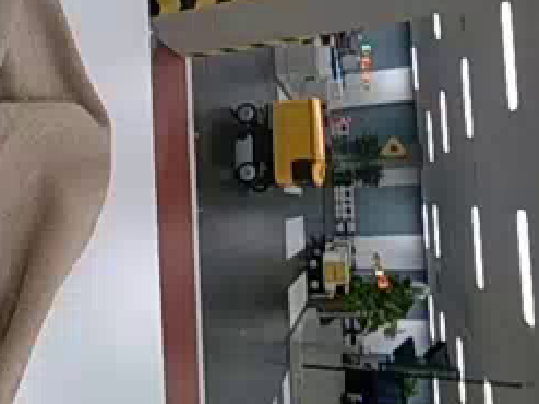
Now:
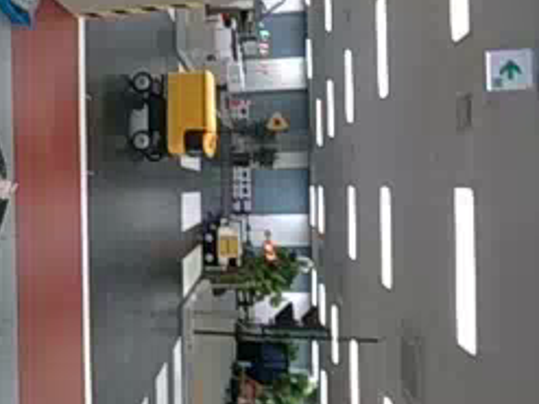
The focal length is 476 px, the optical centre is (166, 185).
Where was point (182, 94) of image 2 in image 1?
[289, 125]
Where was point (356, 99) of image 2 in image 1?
[477, 111]
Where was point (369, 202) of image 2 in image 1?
[501, 227]
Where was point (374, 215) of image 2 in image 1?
[508, 242]
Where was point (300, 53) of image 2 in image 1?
[404, 63]
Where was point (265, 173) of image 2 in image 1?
[369, 191]
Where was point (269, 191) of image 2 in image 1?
[375, 210]
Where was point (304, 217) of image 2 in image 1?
[416, 238]
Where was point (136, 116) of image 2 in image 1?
[240, 148]
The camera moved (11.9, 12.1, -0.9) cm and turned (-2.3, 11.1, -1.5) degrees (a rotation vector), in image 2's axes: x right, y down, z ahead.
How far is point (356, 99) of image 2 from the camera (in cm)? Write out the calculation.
In image 1: (477, 111)
Lens distortion: small
With the camera's turn undone = (477, 111) rotated by (2.3, -11.1, 1.5) degrees = (362, 106)
Parallax in y = 106 - 99 = 7 px, too small to triangulate
Depth by eye ≈ 774.3 cm
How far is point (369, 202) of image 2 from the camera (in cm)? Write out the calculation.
In image 1: (501, 227)
Lens distortion: small
With the camera's turn undone = (501, 227) rotated by (2.3, -11.1, 1.5) degrees = (377, 211)
Parallax in y = 211 - 202 = 9 px, too small to triangulate
Depth by eye ≈ 691.6 cm
